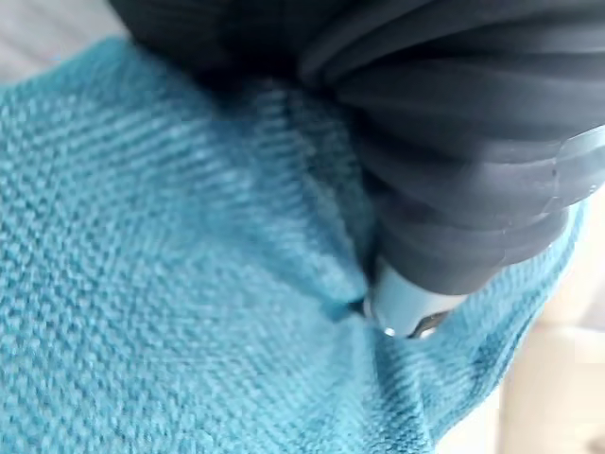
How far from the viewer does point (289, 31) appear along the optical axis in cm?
7.1

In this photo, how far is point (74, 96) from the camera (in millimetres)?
76

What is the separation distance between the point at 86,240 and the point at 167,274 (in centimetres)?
2.2

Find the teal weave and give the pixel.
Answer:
[141,284]

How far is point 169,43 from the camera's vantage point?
89 millimetres

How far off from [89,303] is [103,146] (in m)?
0.042

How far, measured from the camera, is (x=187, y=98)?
84 millimetres

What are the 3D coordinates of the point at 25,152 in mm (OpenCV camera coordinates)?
(-70, -22, 72)

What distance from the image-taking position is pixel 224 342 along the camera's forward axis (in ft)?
0.299

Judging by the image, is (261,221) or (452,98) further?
(261,221)

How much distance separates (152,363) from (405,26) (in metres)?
0.097

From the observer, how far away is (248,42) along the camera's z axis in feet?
0.269

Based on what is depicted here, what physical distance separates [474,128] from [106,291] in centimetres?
9.7

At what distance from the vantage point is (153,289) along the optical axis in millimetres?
85

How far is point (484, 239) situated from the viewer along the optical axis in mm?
85

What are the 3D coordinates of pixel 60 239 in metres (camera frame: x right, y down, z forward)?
(-0.063, -0.001, 0.075)

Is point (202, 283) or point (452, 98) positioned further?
point (202, 283)
